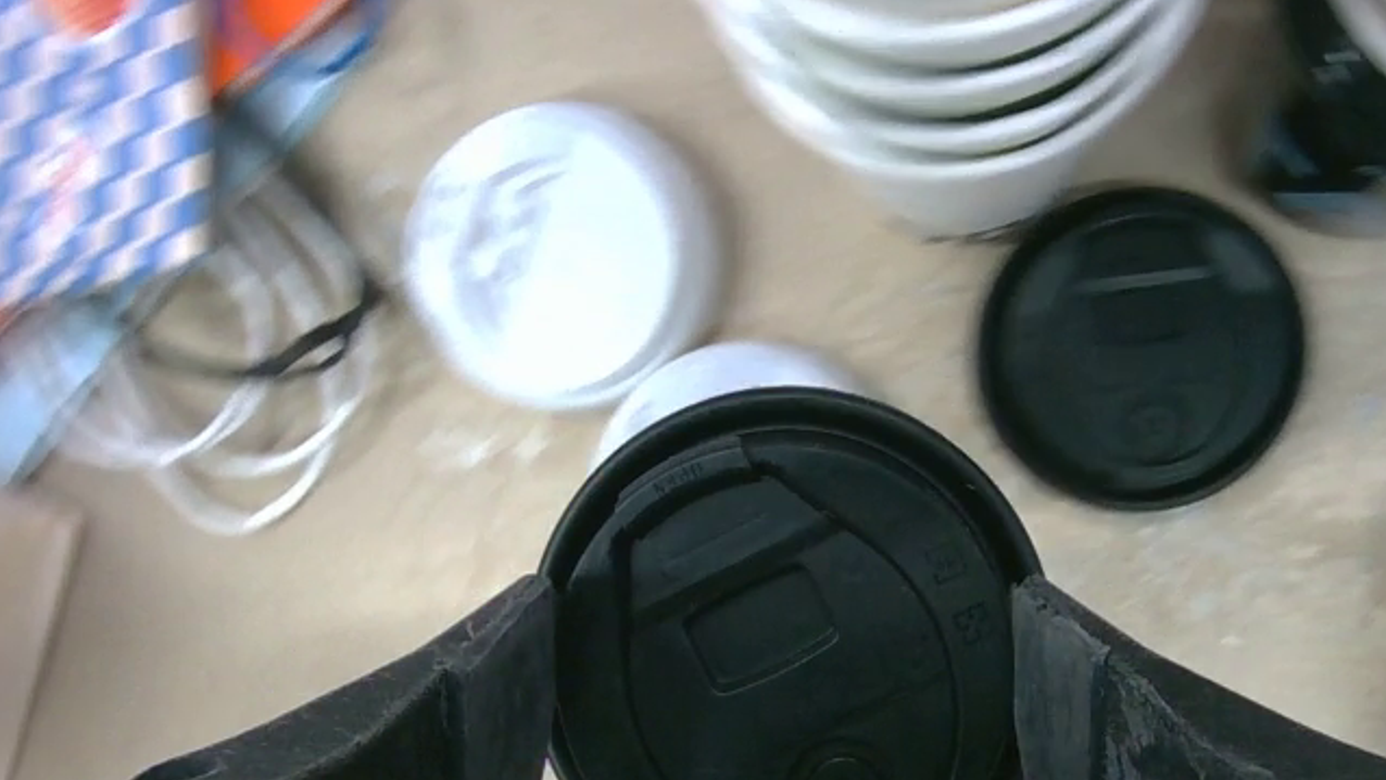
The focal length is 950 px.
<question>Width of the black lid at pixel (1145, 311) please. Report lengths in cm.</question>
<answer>My estimate is 8.0 cm.</answer>
